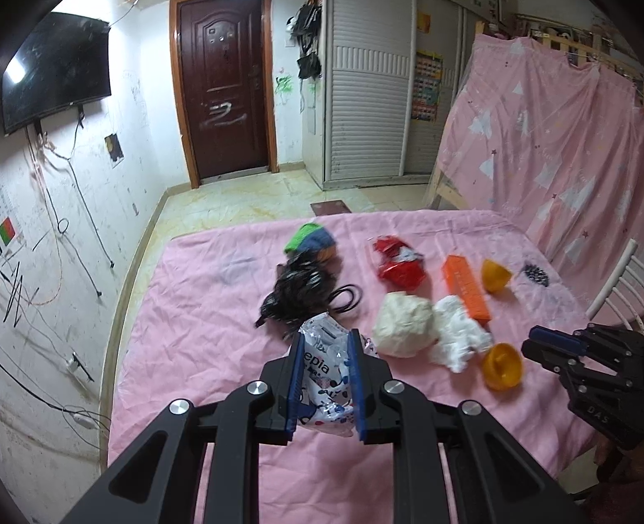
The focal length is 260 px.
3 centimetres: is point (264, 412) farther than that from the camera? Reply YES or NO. YES.
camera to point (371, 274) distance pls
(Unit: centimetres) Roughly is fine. 27 centimetres.
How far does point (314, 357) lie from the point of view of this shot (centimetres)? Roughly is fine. 11 centimetres.
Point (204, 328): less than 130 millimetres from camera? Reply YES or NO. NO.
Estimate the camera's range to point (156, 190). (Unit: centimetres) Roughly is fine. 192 centimetres.
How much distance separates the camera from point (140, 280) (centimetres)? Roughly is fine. 132 centimetres.
